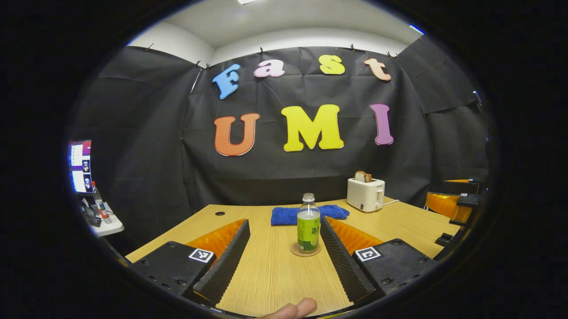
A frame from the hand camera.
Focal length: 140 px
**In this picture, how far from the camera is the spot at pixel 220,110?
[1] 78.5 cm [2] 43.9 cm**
[1]

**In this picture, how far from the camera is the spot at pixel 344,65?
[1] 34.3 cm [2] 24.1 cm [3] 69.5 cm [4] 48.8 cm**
[3]

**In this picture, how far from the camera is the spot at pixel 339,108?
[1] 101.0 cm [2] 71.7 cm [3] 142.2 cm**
[2]

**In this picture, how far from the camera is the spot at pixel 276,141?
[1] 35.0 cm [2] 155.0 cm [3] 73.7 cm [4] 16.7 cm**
[3]

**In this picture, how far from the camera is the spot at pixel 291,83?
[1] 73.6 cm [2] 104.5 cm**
[1]

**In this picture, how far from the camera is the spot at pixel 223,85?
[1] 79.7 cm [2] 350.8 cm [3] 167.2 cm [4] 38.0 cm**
[1]

